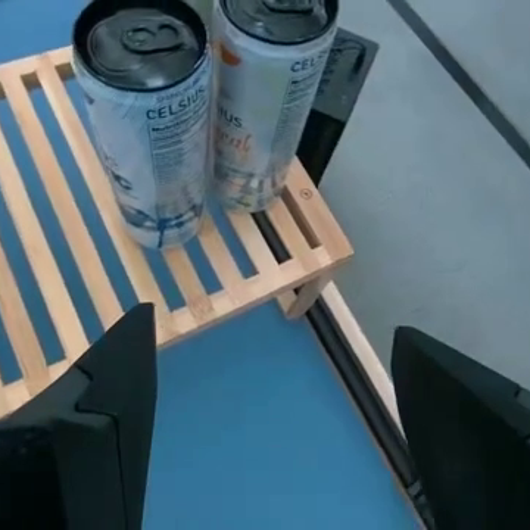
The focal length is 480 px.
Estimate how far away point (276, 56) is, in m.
0.205
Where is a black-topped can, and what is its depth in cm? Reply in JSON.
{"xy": [143, 65], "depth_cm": 18.7}
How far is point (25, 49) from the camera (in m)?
0.571
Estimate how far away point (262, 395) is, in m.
0.458
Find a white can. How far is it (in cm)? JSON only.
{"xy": [273, 34], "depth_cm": 20.2}
